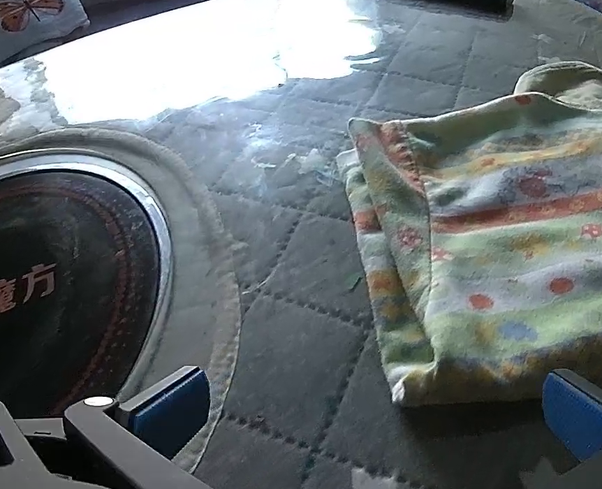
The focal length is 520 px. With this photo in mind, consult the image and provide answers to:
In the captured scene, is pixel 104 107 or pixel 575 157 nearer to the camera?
pixel 575 157

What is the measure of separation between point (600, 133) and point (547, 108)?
0.03m

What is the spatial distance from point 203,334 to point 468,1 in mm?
436

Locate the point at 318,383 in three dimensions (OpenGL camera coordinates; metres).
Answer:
(0.006, -0.052, -0.189)

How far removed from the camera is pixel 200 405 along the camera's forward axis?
13.3 centimetres

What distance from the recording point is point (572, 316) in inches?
6.84

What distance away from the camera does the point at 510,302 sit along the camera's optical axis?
7.26 inches

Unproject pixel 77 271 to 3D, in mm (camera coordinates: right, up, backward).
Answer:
(-114, -13, -247)

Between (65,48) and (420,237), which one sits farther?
(65,48)

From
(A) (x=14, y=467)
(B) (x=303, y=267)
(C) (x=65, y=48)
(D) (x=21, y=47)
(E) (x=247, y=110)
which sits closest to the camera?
(A) (x=14, y=467)

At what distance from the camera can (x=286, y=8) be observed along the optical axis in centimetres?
47.5

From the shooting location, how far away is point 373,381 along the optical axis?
18.8 cm

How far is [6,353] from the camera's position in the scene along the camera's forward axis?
0.21m

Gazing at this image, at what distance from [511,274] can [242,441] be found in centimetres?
12.2

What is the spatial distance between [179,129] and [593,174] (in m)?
0.25

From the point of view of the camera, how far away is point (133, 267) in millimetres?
246

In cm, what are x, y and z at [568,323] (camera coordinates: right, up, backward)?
(9.8, -2.9, -17.2)

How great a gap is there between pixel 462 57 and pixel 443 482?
32.2cm

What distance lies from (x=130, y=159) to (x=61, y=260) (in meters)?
0.08

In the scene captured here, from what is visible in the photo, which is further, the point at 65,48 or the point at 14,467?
the point at 65,48

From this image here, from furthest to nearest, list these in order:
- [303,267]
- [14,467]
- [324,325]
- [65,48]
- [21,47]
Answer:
1. [21,47]
2. [65,48]
3. [303,267]
4. [324,325]
5. [14,467]

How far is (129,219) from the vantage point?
0.27 m
